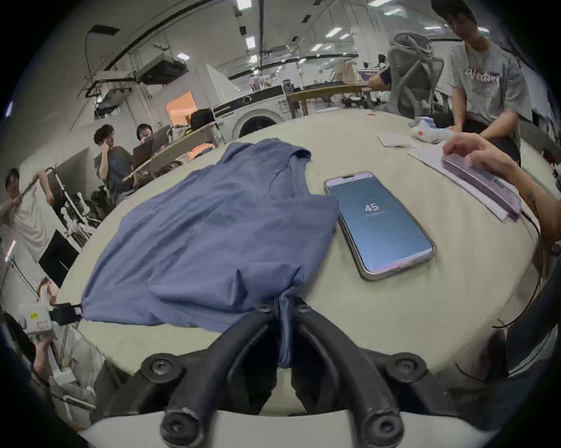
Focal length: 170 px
[request] depth from camera for the spot at (206, 189)
[reply] 33.5 centimetres
[request] the depth at the spot at (354, 300)?
[reply] 11.0 centimetres
[request] What distance is there between the spot at (369, 164) and the spot at (223, 168)?
[reply] 33.6 centimetres
[request] How far does the spot at (205, 92) sit from the spot at (322, 269)?
[reply] 665.1 centimetres
[request] 20 centimetres — is the spot at (223, 168) closer than that to the camera? Write 1 for yes and 0 for no.
[reply] 0
[request] How far away from the viewer does the spot at (322, 269) sit?
[reply] 13.9 centimetres
